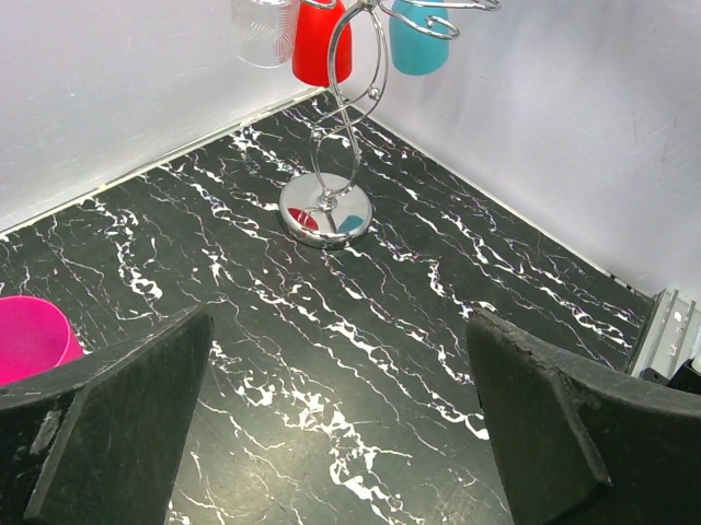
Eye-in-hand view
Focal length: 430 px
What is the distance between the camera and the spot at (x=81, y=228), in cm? 56.4
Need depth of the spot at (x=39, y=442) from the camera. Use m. 0.066
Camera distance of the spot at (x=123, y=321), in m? 0.496
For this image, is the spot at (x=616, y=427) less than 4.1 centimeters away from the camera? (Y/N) N
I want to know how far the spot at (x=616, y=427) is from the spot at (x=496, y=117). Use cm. 75.2
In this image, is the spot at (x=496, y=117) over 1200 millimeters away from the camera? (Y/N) N
